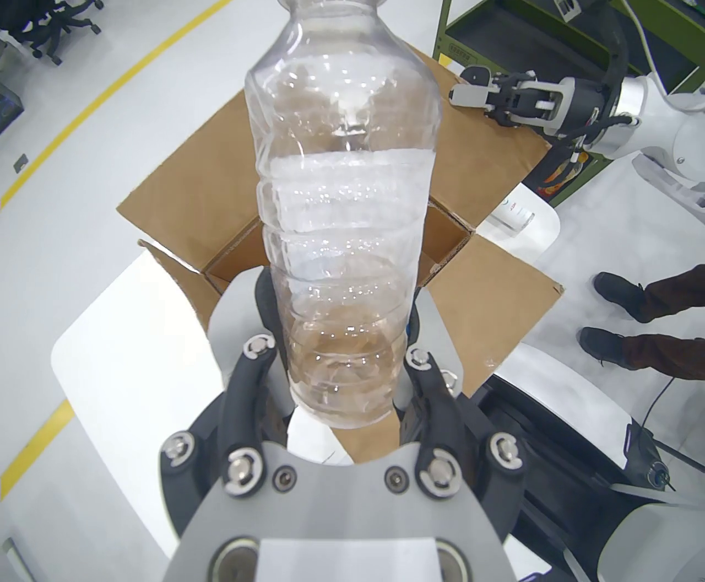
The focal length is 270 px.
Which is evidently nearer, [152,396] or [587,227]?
[152,396]

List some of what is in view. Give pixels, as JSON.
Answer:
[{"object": "bottle", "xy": [344, 210]}]

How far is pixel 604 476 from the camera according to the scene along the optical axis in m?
0.615

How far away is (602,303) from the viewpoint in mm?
1024

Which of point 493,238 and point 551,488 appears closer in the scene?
point 493,238

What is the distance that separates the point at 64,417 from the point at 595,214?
258.3 cm

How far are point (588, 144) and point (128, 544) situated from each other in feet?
6.011

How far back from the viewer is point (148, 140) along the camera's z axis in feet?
4.544

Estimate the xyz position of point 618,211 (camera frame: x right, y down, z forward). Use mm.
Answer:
(1243, -368, 1092)

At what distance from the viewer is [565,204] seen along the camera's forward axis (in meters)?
1.123

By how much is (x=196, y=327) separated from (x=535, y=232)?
69.2 cm

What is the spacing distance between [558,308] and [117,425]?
145.6 centimetres

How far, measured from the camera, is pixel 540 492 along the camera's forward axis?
2.070 feet

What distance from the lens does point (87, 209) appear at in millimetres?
1323

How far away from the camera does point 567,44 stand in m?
0.775

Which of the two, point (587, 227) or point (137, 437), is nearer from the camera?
point (137, 437)

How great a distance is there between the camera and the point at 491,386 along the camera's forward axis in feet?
2.593

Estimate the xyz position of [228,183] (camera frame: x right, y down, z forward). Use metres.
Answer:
(-0.144, -0.138, 0.327)
